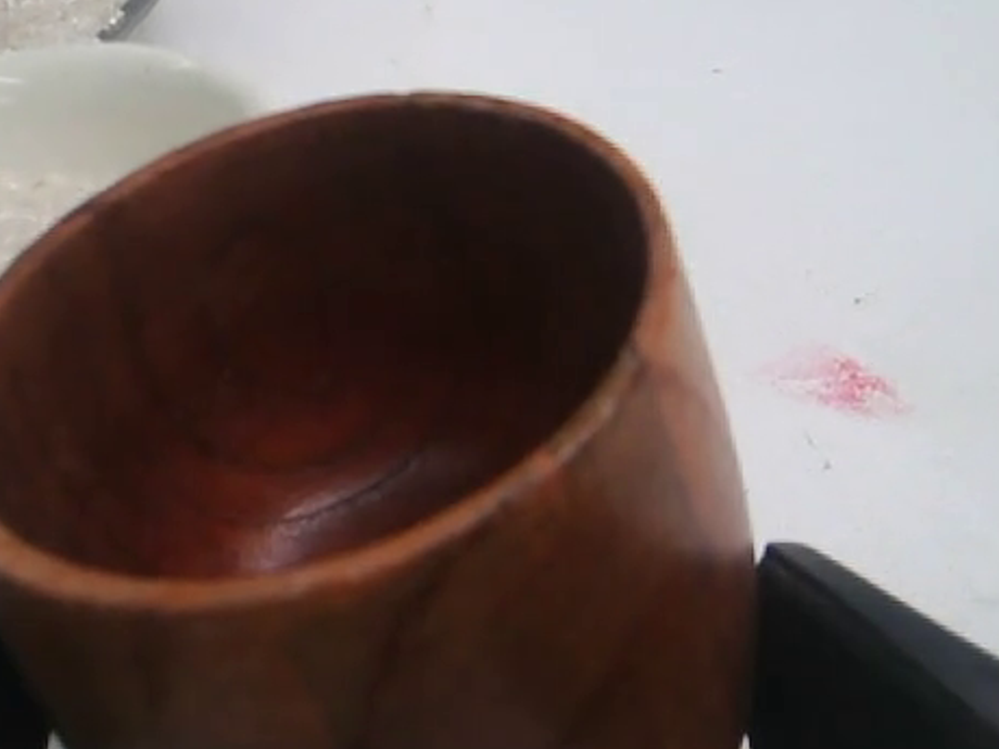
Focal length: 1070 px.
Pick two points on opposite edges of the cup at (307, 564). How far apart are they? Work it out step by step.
Real size ≈ 6.1 cm
Edge pixels: (11, 650), (728, 443)
Size in the image = √((728 − 11)² + (650 − 443)²) = 746 px
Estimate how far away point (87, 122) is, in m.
0.212
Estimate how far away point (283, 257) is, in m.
0.125
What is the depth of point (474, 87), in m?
0.276
